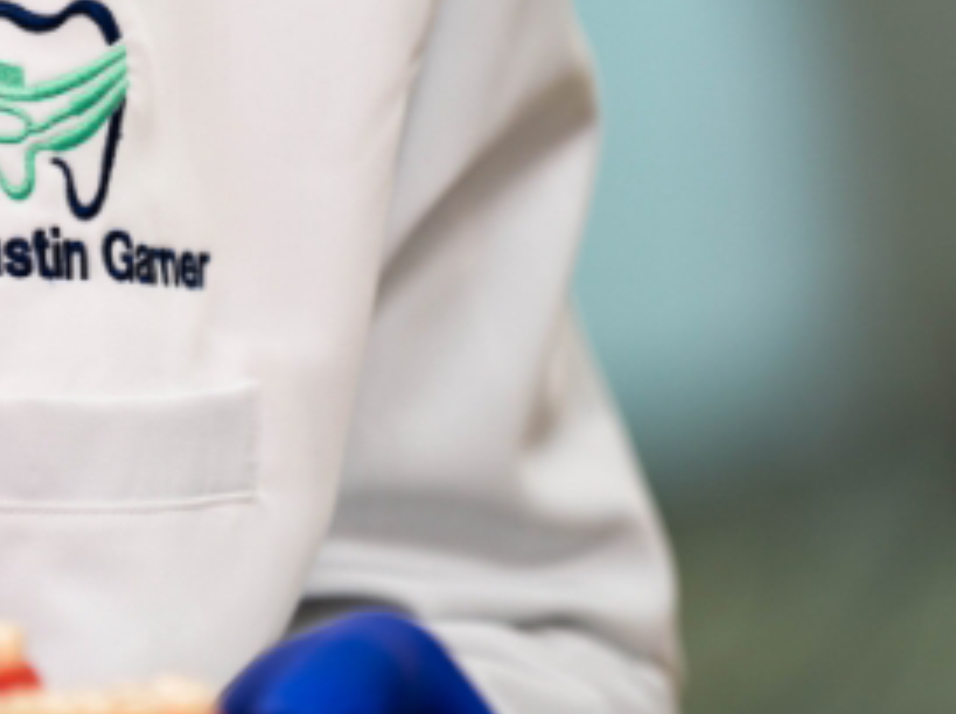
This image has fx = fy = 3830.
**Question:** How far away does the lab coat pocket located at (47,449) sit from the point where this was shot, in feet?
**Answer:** ~4.0 ft

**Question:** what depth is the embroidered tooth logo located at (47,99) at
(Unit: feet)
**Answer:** ~4.0 ft

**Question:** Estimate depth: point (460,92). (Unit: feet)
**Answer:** ~4.3 ft

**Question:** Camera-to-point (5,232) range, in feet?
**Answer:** ~4.0 ft

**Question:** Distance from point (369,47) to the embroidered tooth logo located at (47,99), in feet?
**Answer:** ~0.4 ft

